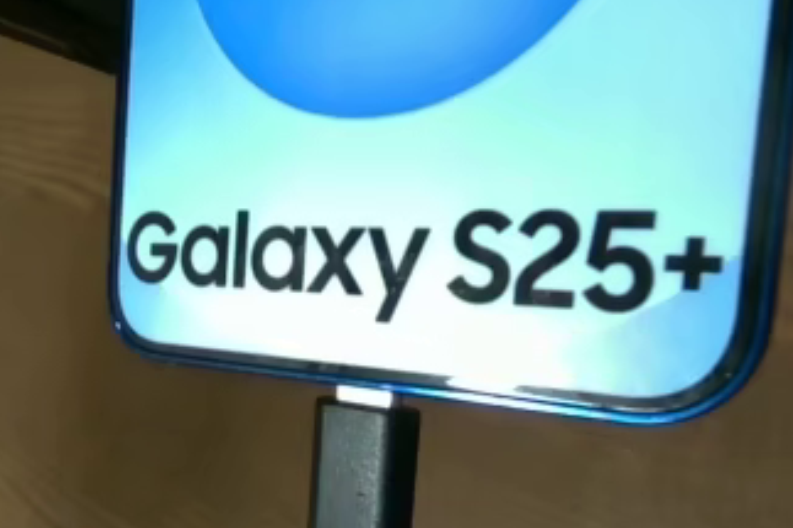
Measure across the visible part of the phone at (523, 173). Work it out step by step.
Real size ≈ 6.9 cm
Endpoints: (115, 157), (785, 184)
Size in the image = √((785 - 115)² + (184 - 157)²) = 671 px
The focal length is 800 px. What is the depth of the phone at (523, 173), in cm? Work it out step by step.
Distance from the camera = focal length · real size / size in the image = 800 · 6.9 / 671 = 8.2 cm
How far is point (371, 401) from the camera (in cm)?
8.4
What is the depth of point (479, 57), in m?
0.07
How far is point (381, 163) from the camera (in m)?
0.08
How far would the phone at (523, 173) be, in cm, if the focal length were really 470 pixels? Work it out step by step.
Distance from the camera = focal length · real size / size in the image = 470 · 6.9 / 671 = 4.8 cm
